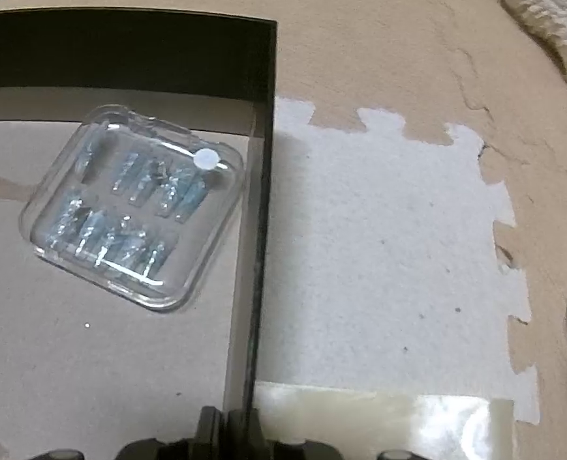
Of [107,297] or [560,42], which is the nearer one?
[107,297]

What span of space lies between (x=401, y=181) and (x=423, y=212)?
0.018 meters

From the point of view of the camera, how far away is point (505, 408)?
0.173 metres

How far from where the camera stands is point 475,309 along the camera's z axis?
0.200 m

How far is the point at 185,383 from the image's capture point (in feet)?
0.540

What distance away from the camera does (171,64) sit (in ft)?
0.578

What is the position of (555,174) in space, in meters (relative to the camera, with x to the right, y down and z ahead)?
(0.156, -0.037, 0.247)

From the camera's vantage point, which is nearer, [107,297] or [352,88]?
[107,297]

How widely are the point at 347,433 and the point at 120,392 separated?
85mm

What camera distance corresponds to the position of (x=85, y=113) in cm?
19.7

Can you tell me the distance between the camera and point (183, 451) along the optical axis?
0.094 m

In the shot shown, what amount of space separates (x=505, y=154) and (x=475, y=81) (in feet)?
0.168

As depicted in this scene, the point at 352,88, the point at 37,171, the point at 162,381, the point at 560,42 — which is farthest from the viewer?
the point at 560,42

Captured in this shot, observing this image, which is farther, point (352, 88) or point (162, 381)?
point (352, 88)

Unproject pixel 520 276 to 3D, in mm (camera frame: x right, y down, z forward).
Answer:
(114, 19, 213)

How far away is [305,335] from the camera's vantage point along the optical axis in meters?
0.182

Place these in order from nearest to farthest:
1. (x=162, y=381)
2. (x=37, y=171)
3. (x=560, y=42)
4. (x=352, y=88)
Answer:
1. (x=162, y=381)
2. (x=37, y=171)
3. (x=352, y=88)
4. (x=560, y=42)

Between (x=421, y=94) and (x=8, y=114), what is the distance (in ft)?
0.679

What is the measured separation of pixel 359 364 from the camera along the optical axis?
18.1 centimetres

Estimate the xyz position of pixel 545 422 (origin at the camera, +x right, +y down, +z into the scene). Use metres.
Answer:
(0.121, 0.081, 0.184)

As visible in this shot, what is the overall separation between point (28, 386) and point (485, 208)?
0.216 m

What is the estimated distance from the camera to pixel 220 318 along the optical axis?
177mm

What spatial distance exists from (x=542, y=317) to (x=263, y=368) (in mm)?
136
